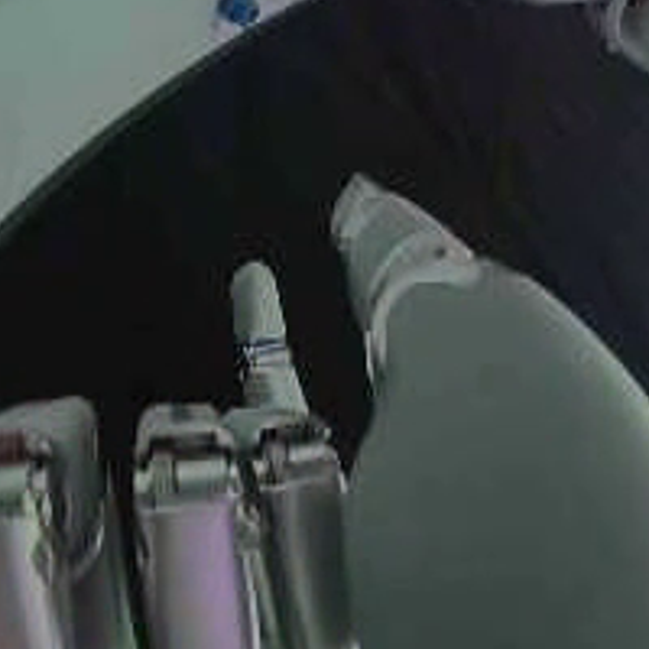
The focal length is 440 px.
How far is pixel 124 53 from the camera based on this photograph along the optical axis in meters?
0.21

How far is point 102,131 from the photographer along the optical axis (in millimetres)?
235

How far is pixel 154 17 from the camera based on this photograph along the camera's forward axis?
0.21 metres

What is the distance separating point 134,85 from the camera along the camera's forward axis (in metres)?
0.23
